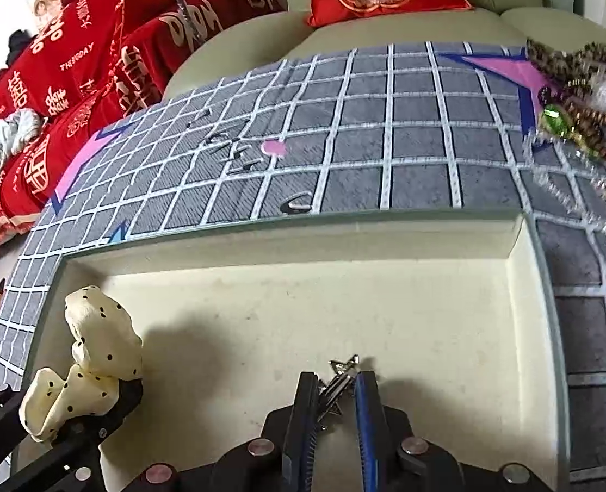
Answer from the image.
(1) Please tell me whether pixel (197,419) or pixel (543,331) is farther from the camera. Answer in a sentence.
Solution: Between pixel (197,419) and pixel (543,331), the greater distance from the camera belongs to pixel (197,419).
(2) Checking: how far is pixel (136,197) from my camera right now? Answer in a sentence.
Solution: The camera sees pixel (136,197) at a depth of 27.3 centimetres.
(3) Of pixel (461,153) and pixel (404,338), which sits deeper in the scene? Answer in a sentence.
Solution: Comparing pixel (404,338) and pixel (461,153), the more distant object is pixel (461,153).
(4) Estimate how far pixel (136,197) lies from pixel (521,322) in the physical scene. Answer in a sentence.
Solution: The actual distance between pixel (521,322) and pixel (136,197) is close to 29.7 centimetres.
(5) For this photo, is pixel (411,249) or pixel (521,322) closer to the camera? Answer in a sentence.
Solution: Of pixel (411,249) and pixel (521,322), nearest the camera position is pixel (521,322).
